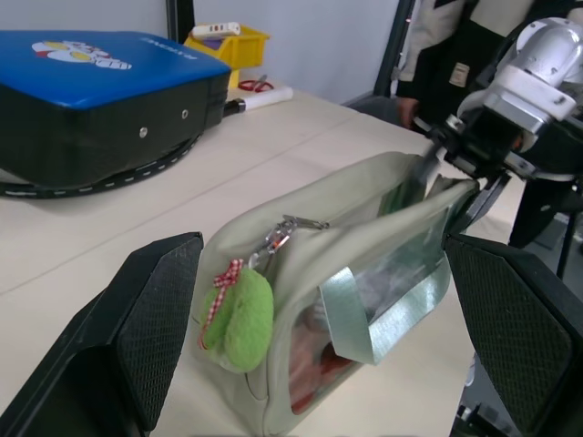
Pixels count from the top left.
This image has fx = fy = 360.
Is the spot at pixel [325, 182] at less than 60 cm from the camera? Yes.
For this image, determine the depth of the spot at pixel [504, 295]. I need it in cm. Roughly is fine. About 7 cm.
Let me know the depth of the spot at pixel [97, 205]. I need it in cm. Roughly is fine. About 44 cm.
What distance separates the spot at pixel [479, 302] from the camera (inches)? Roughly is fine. About 3 in.
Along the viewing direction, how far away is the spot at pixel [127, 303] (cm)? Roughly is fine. About 6 cm.
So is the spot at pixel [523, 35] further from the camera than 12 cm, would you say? Yes.
